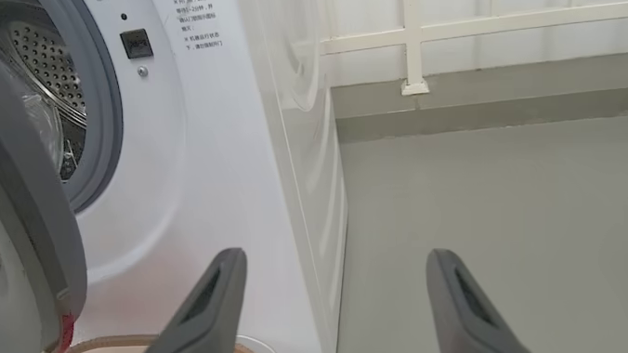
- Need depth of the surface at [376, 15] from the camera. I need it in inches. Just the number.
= 54
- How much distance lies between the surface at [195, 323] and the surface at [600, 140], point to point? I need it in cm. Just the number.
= 125
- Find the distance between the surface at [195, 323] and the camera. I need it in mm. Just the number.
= 84
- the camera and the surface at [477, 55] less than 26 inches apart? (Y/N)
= N
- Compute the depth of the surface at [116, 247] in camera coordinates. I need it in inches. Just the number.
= 20
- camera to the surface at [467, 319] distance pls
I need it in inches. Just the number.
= 3
